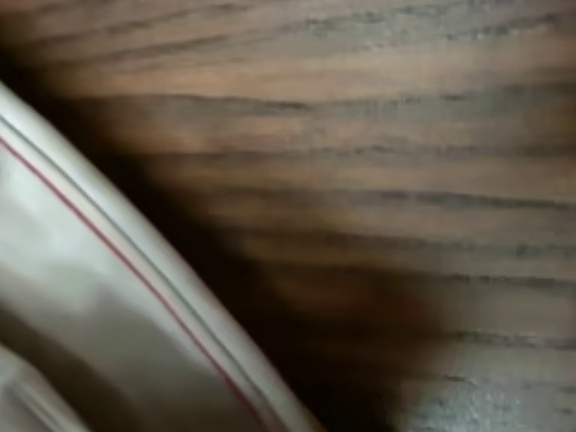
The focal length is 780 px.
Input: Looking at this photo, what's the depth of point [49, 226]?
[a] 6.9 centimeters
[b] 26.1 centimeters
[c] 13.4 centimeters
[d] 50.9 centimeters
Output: [c] 13.4 centimeters
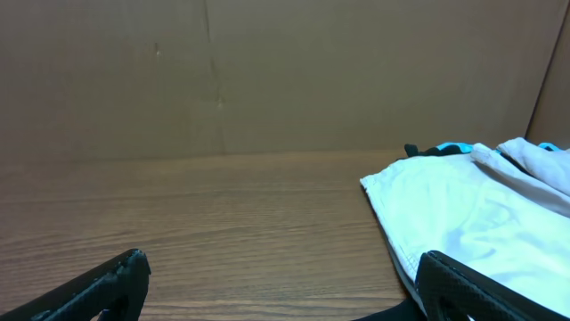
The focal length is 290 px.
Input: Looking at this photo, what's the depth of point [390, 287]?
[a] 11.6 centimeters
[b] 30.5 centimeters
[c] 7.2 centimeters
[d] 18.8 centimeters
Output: [b] 30.5 centimeters
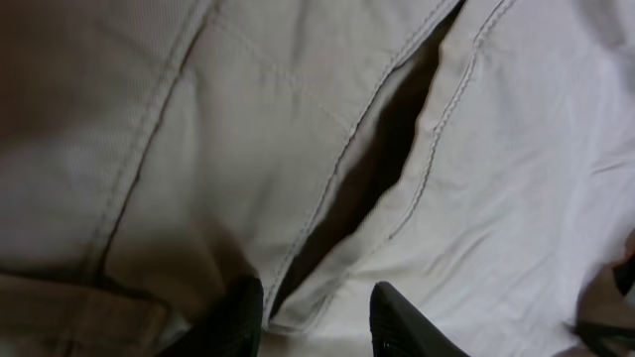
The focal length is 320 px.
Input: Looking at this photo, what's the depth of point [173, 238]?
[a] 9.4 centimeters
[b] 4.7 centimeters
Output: [a] 9.4 centimeters
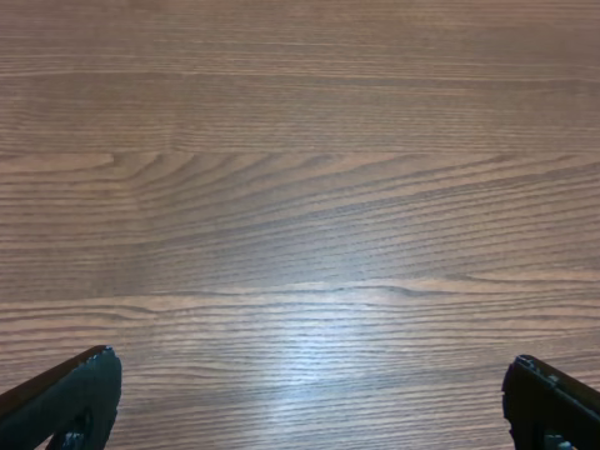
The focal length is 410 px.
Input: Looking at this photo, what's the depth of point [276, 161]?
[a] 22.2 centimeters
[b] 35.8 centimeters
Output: [b] 35.8 centimeters
